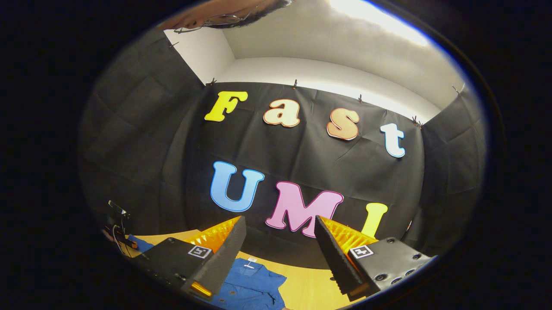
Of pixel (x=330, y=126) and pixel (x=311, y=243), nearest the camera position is pixel (x=311, y=243).
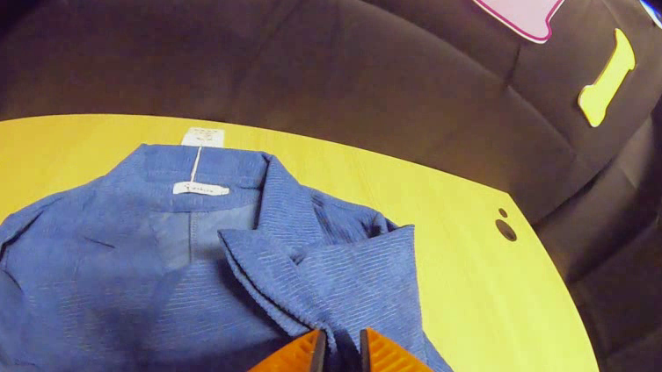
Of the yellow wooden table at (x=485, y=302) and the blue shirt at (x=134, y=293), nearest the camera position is the blue shirt.
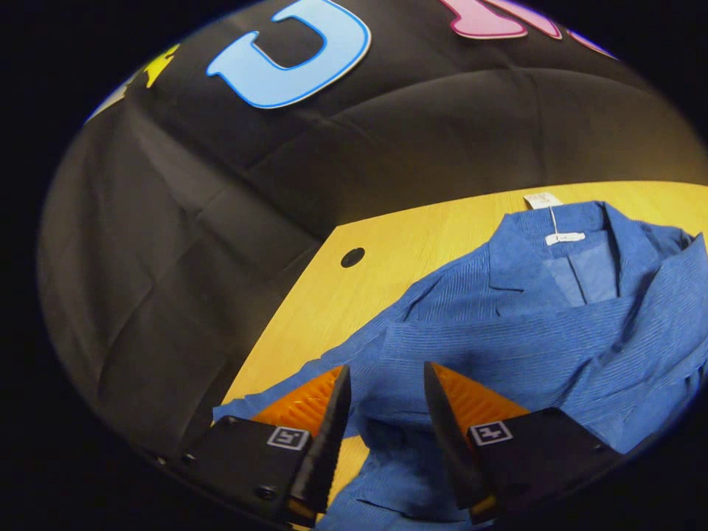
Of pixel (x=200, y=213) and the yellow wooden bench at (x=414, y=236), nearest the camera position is the yellow wooden bench at (x=414, y=236).
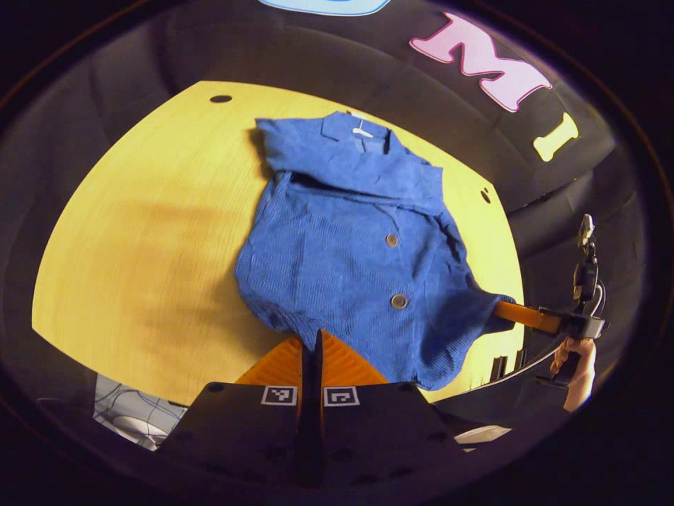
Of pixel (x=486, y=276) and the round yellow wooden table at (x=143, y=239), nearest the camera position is the round yellow wooden table at (x=143, y=239).
